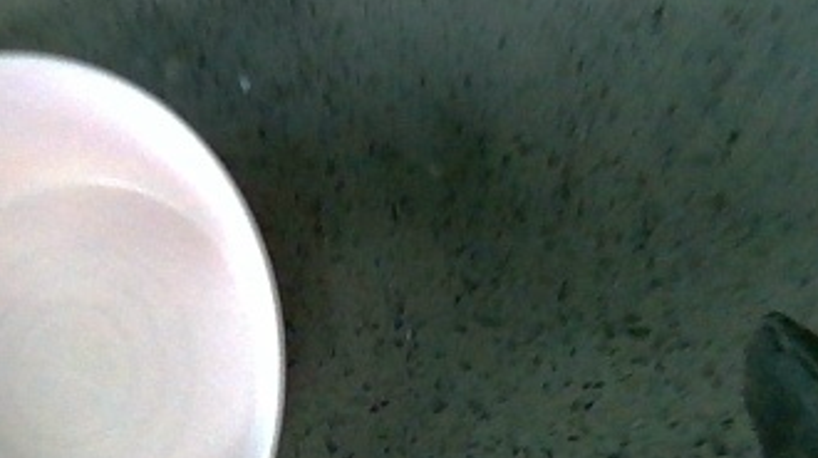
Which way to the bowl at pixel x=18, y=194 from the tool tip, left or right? Left.
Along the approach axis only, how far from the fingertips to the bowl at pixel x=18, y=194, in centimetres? Roughly 10.3 cm.
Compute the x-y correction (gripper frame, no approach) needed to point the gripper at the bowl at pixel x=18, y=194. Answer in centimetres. 6.5 cm to the left, 5.3 cm down.
